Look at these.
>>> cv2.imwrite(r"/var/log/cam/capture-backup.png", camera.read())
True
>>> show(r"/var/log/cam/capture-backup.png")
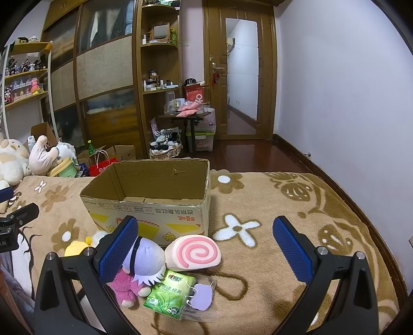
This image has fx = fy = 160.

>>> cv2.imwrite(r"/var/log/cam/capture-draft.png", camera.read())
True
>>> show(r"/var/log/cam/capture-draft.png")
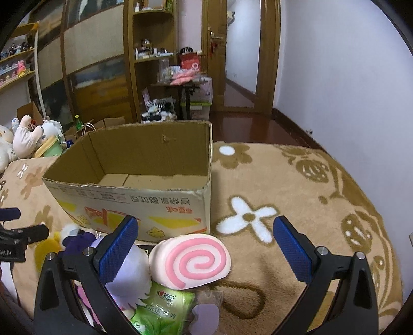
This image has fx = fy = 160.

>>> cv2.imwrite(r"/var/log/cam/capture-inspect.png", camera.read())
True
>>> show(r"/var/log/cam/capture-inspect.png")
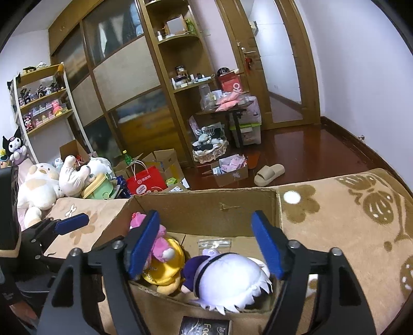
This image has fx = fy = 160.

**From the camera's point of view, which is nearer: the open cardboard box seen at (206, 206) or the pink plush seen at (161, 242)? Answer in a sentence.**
The nearer to the camera, of the open cardboard box seen at (206, 206) and the pink plush seen at (161, 242), is the pink plush.

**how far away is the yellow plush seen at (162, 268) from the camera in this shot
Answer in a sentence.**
In camera coordinates, the yellow plush seen at (162, 268) has a depth of 19.8 centimetres.

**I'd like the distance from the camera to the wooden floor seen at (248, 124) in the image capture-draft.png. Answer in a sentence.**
The wooden floor seen at (248, 124) in the image capture-draft.png appears at a camera distance of 165.0 centimetres.

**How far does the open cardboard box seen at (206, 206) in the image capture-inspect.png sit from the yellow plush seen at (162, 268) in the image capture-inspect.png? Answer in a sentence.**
The 3D distance between the yellow plush seen at (162, 268) in the image capture-inspect.png and the open cardboard box seen at (206, 206) in the image capture-inspect.png comes to 11.8 centimetres.

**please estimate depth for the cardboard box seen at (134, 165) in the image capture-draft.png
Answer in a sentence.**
The camera's distance to the cardboard box seen at (134, 165) in the image capture-draft.png comes out to 29.0 centimetres.

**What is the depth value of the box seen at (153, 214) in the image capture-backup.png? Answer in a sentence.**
The camera is separated from the box seen at (153, 214) in the image capture-backup.png by 22.7 centimetres.

